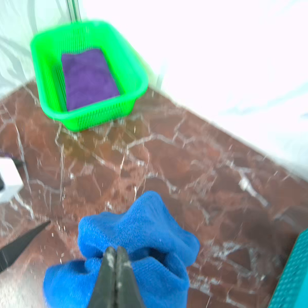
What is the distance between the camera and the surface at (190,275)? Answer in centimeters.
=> I'd say 33.6 centimeters.
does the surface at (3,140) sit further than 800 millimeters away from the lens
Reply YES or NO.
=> NO
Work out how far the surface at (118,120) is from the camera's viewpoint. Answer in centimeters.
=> The camera is 48.6 centimeters from the surface at (118,120).
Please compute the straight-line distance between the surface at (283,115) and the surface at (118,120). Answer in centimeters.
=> 37.9 centimeters
